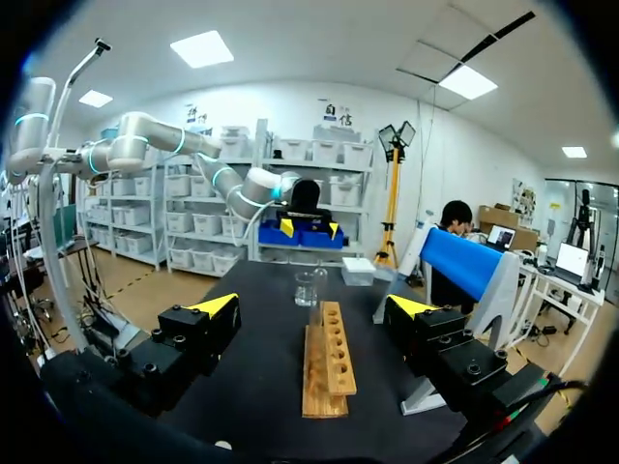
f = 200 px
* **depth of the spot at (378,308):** 0.5 metres
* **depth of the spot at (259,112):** 2.3 metres
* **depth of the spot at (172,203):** 2.4 metres
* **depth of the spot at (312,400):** 0.2 metres
